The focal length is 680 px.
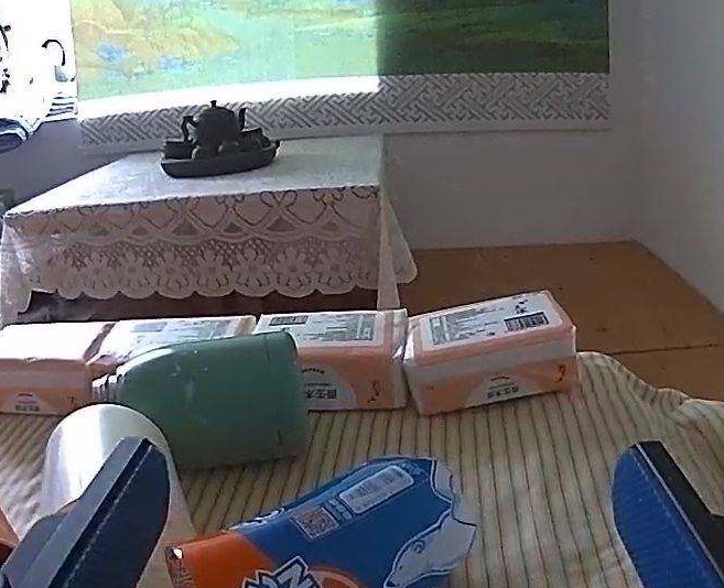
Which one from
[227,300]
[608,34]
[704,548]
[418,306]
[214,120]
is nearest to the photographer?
[704,548]

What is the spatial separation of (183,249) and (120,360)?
2.392ft

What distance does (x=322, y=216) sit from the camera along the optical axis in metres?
1.133

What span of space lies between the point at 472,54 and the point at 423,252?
54.6cm

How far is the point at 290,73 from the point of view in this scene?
1.729 metres

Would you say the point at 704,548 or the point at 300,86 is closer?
the point at 704,548

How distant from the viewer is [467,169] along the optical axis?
1.802 metres

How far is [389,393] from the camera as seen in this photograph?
0.454m

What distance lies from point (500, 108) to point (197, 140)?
0.828 metres

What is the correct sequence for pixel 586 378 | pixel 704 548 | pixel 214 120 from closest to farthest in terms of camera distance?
1. pixel 704 548
2. pixel 586 378
3. pixel 214 120

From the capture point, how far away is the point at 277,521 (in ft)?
0.858

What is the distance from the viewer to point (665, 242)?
1637 mm

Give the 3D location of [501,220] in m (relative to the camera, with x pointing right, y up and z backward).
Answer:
(0.386, 0.201, -1.850)

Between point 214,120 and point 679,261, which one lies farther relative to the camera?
point 679,261

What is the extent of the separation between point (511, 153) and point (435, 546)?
64.29 inches

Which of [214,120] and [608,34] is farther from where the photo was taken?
[608,34]

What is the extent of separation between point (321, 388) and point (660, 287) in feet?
4.176

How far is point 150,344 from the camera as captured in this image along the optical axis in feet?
1.591

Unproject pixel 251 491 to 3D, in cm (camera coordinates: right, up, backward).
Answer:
(-6.4, -11.5, -38.2)

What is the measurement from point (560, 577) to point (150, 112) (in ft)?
5.624

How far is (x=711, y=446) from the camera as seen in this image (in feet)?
1.348

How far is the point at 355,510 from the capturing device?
266 millimetres

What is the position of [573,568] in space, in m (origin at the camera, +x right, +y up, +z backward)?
(0.100, -0.133, -0.298)
